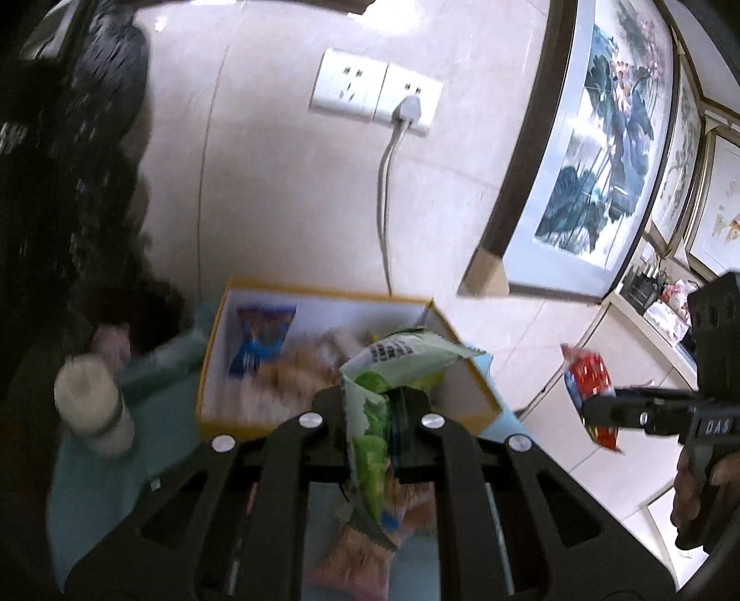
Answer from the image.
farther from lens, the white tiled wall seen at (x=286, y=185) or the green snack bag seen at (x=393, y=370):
the white tiled wall
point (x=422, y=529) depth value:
23.1 centimeters
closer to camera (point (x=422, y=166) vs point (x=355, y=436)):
point (x=355, y=436)
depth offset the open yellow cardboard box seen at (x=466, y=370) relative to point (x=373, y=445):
29.1 centimeters
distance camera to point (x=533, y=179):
39.3 centimeters
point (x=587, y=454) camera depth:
80.6 centimeters
